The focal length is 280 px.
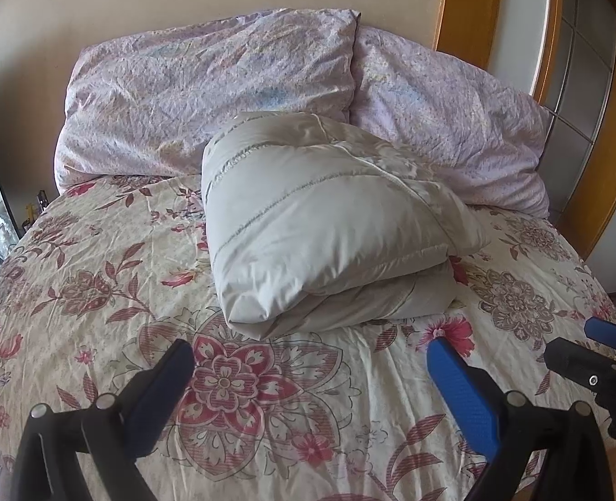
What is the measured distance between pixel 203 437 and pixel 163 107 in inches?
20.54

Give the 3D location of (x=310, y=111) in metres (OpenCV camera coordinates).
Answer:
(0.004, -0.239, 0.440)

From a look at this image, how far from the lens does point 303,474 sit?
5.95 inches

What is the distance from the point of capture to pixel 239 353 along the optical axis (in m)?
0.227

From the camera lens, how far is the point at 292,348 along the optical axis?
0.782 feet

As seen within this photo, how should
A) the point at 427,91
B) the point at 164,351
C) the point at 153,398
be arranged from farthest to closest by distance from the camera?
the point at 427,91 > the point at 164,351 > the point at 153,398

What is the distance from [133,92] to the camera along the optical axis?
0.406 m

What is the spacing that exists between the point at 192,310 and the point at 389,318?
7.82 inches

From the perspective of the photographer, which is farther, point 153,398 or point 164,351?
point 164,351

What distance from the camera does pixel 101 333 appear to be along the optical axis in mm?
214

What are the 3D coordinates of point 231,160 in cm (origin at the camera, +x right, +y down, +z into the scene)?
(-8.2, -9.7, 28.3)

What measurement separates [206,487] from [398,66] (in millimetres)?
659

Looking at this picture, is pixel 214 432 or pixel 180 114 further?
pixel 180 114

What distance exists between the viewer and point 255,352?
0.230m

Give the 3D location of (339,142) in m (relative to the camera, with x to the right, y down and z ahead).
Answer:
(0.039, -0.137, 0.334)

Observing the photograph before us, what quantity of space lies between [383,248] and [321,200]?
6.4cm

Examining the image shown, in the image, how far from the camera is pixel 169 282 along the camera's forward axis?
278 mm

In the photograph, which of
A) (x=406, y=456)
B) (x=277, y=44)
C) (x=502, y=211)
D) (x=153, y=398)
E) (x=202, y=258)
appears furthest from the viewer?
(x=502, y=211)

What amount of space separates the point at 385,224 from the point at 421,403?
157 millimetres

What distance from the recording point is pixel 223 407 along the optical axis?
186 millimetres

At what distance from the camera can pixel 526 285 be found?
1.107ft

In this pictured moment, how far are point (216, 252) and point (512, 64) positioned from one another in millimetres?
867

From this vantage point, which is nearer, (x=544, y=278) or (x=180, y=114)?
(x=544, y=278)
